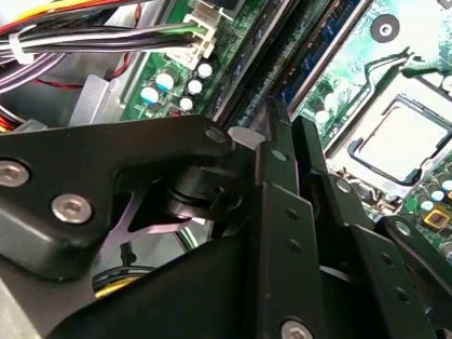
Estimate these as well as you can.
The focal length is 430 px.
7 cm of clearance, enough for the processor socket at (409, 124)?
Yes.

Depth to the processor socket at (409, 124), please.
194 mm.

